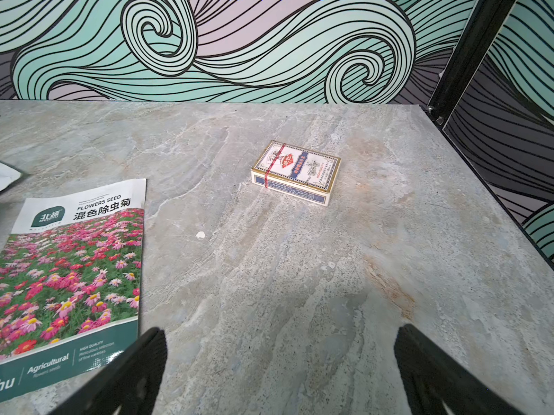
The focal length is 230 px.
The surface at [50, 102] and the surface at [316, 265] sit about 46.9 centimetres from each other.
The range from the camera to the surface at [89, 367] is 14.8 centimetres.
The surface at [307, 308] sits 17.9 centimetres from the camera.
